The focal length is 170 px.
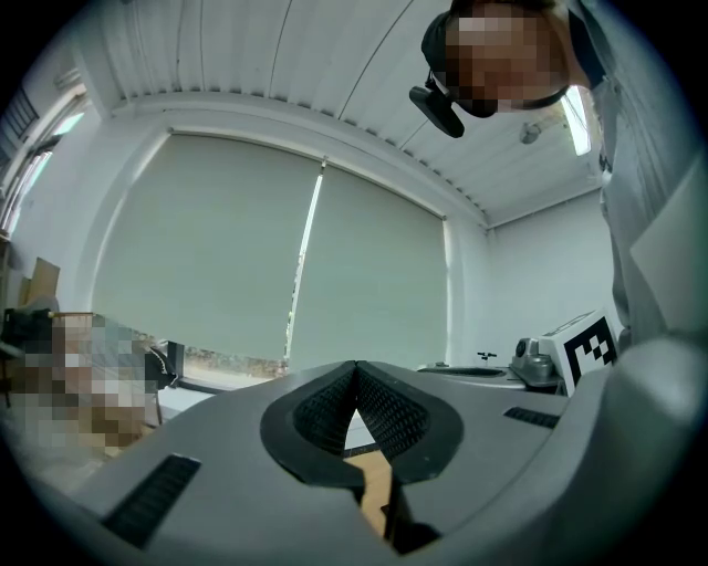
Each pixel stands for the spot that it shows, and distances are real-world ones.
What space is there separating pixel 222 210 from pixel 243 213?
6.89 inches

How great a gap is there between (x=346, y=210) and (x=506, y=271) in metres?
2.63

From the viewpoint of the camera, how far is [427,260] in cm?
187.2

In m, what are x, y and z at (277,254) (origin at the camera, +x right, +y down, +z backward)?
(-0.568, -0.185, -1.193)

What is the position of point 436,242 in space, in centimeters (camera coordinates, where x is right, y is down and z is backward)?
(108.9, -47.6, -200.9)

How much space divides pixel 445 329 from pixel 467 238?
1.31 m

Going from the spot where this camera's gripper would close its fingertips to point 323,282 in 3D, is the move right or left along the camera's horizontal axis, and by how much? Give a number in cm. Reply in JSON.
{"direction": "left", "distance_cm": 23.7}

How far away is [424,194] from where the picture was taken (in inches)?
73.09

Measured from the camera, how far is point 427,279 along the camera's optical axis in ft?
5.98

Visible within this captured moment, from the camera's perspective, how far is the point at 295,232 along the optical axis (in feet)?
4.19

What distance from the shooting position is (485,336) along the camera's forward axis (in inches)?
75.68

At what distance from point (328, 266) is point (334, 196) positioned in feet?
2.30

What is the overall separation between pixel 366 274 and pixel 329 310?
0.47 metres

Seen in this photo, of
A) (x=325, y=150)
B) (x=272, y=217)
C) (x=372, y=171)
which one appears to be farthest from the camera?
(x=372, y=171)

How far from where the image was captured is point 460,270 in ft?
6.20

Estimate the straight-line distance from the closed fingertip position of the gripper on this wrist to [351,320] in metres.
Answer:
1.28

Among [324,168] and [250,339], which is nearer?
[250,339]

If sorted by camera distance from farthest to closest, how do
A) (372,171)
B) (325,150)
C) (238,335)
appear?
1. (372,171)
2. (325,150)
3. (238,335)

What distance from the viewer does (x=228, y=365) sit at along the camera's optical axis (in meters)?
1.05

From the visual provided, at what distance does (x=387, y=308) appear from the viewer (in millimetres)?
1524

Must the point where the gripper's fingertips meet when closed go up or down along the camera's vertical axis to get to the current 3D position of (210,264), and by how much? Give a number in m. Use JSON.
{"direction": "up", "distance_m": 0.156}

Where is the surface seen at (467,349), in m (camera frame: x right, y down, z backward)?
(1.378, 0.850, -1.686)

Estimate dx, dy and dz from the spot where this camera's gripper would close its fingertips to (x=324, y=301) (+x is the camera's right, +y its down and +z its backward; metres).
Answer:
(-0.225, 0.120, -1.181)

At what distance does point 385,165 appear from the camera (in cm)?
160.8

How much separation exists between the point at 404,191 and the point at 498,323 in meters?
2.42

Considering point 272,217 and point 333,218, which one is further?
point 333,218
